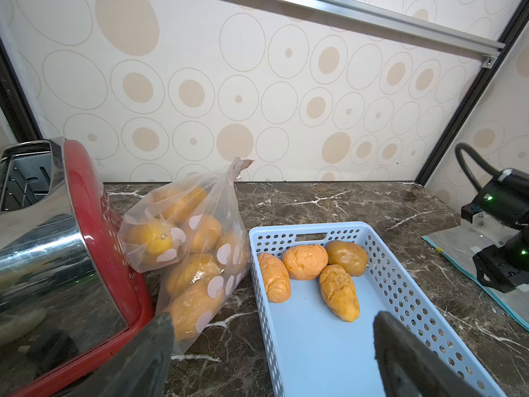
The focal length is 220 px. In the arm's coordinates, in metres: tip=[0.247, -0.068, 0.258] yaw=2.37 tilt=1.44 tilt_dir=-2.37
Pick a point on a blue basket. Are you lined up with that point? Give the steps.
Blue basket: pixel (320, 352)
Going straight down, the gripper lands: below the image
Gap right in the image ≈ 0.116 m
Gap up in the image ≈ 0.100 m
Image right, in the arm's axes = (cos(yaw), sin(yaw)) = (cos(2.37), sin(2.37)) = (-0.717, 0.697)
Image up, in the arm's axes = (-sin(yaw), cos(yaw)) = (-0.697, -0.717)
Move = gap right * image right + gap up * image up = 0.116 * (-0.717, 0.697) + 0.100 * (-0.697, -0.717) = (-0.153, 0.009) m
Target = tip + move = (0.247, -0.068) + (-0.153, 0.009) = (0.094, -0.059) m
Distance to move = sqrt((-0.153)^2 + 0.009^2) = 0.153 m
Lined up (within 0.02 m)? 0.153 >= 0.02, so no
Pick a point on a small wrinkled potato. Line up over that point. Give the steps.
Small wrinkled potato: pixel (336, 282)
Going straight down, the gripper lands: below the image
Gap right in the image ≈ 0.145 m
Gap up in the image ≈ 0.183 m
Image right, in the arm's axes = (cos(yaw), sin(yaw)) = (cos(2.37), sin(2.37)) = (-0.717, 0.697)
Image up, in the arm's axes = (-sin(yaw), cos(yaw)) = (-0.697, -0.717)
Move = gap right * image right + gap up * image up = 0.145 * (-0.717, 0.697) + 0.183 * (-0.697, -0.717) = (-0.232, -0.030) m
Target = tip + move = (0.247, -0.068) + (-0.232, -0.030) = (0.015, -0.098) m
Distance to move = sqrt((-0.232)^2 + (-0.030)^2) = 0.234 m
Lined up before moving (within 0.02 m)? 0.234 >= 0.02, so no
